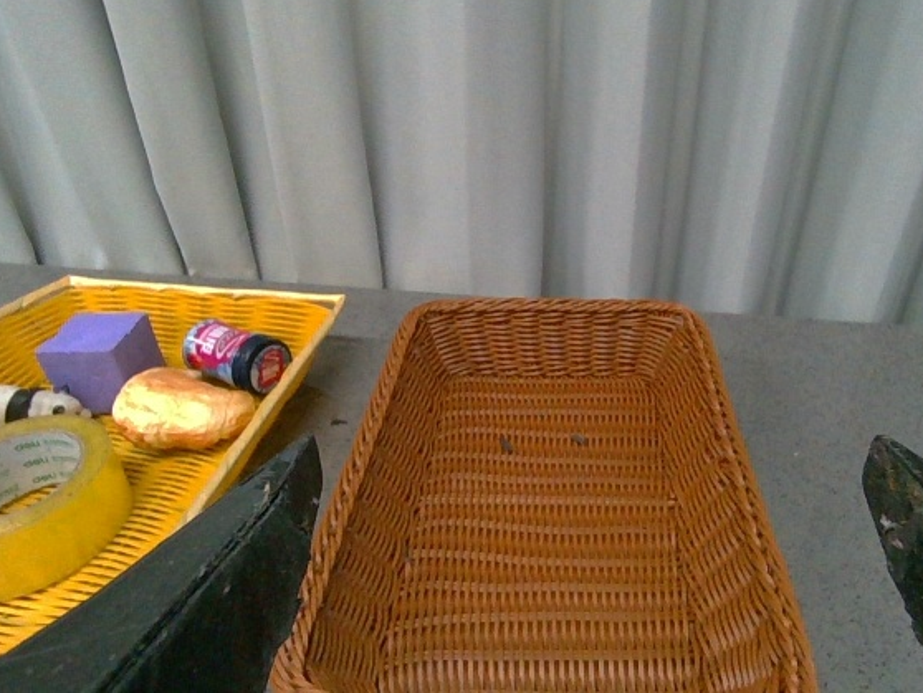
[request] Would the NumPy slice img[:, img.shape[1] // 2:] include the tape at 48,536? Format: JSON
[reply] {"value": "no"}
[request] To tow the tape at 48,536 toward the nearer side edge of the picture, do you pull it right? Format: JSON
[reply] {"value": "no"}
